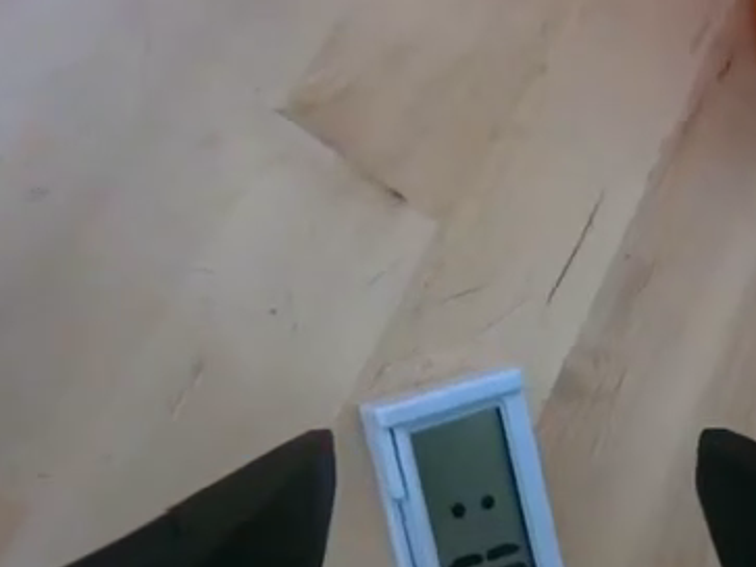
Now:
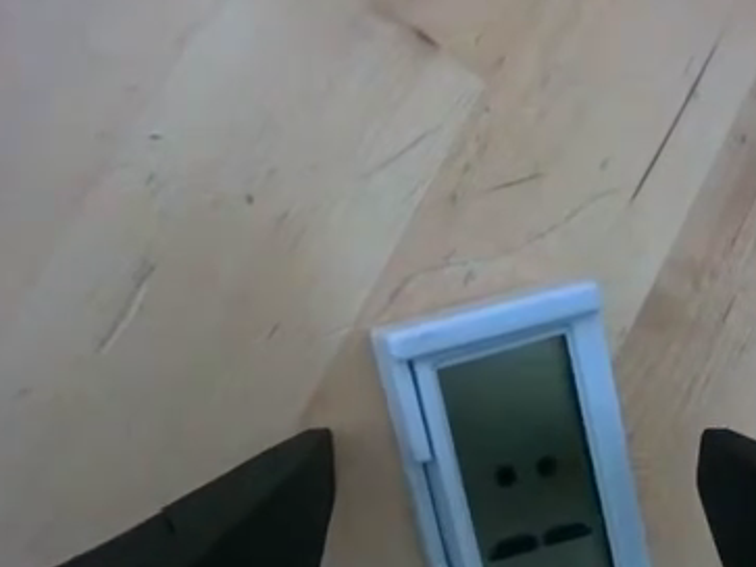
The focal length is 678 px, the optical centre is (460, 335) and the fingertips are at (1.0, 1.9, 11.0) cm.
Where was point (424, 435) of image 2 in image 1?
[400, 480]
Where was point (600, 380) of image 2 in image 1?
[525, 439]
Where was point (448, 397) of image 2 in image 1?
[418, 453]
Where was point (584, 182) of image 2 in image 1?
[513, 291]
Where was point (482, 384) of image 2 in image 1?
[441, 443]
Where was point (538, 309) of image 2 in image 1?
[479, 389]
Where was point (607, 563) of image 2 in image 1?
out of view
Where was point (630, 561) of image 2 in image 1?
out of view
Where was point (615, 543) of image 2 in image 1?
[538, 558]
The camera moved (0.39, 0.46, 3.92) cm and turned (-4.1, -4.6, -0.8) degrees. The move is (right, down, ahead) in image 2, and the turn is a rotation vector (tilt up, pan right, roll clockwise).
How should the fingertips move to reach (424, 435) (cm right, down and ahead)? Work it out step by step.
Match in image 1: (400, 480)
Lens distortion: small
Corrected for the turn = (400, 480) rotated by (4.1, 4.6, 0.8) degrees = (453, 429)
Parallax in x = 453 - 424 = 29 px
Pixels from centre = 453 - 460 = -7 px
Depth = (focal length · move right - pixels from centre · move ahead) / parallax = (678 · 0.39 - (-7) · 3.92) / 29 = (264.42 - (-27.44)) / 29 = 291.86 / 29 = 10.1 cm
Right of the camera = (x - centre x) · depth / focal length = (424 - 460) · 10.1 / 678 = -0.5 cm
Down from the camera = (y - centre y) · depth / focal length = (435 - 335) · 10.1 / 678 = 1.5 cm
From the fingertips = (right, down, depth) - fingertips = (-0.5, 1.5, 10.1) - (1.0, 1.9, 11.0) = (-1.5, -0.4, -0.9) cm
If I closed now, would that point be between the fingertips? yes
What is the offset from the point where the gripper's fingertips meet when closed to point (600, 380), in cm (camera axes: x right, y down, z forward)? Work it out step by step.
Match in image 1: (525, 439)
Lens distortion: small
Corrected for the turn = (525, 439) rotated by (4.1, 4.6, 0.8) degrees = (579, 392)
Parallax in x = 579 - 600 = -21 px
Pixels from centre = 579 - 460 = 119 px
Depth = (focal length · move right - pixels from centre · move ahead) / parallax = (678 · 0.39 - 119 · 3.92) / (-21) = (264.42 - 466.48) / (-21) = -202.06 / (-21) = 9.6 cm
Right of the camera = (x - centre x) · depth / focal length = (600 - 460) · 9.6 / 678 = 2.0 cm
Down from the camera = (y - centre y) · depth / focal length = (380 - 335) · 9.6 / 678 = 0.6 cm
From the fingertips = (right, down, depth) - fingertips = (2.0, 0.6, 9.6) - (1.0, 1.9, 11.0) = (1.0, -1.3, -1.4) cm
If I closed now, would that point be between the fingertips? maybe
